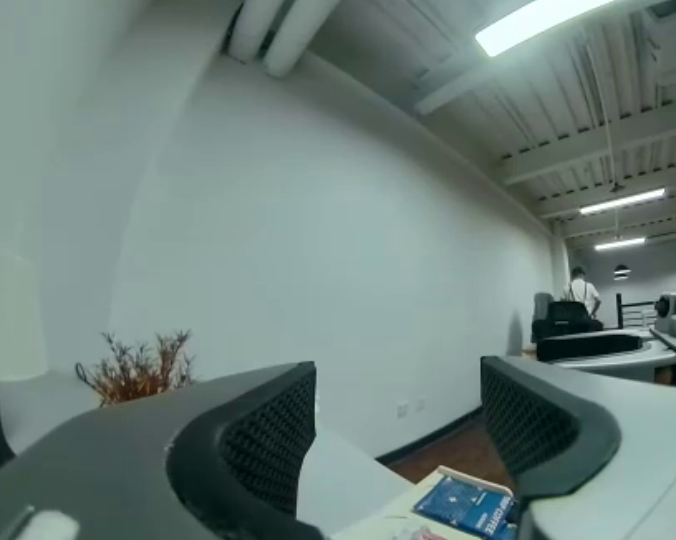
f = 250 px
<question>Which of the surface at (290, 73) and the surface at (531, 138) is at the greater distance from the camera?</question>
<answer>The surface at (531, 138).</answer>
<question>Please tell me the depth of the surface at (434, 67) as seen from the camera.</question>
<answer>1.37 m.</answer>
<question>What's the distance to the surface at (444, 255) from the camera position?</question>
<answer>1.77 m.</answer>
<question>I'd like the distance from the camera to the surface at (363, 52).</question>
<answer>1.37 m.</answer>
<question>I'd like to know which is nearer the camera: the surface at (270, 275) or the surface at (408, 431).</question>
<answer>The surface at (270, 275).</answer>
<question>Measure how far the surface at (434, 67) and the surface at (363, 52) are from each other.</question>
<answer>0.55 m.</answer>
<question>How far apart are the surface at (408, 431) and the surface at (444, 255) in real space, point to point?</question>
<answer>1.27 m.</answer>
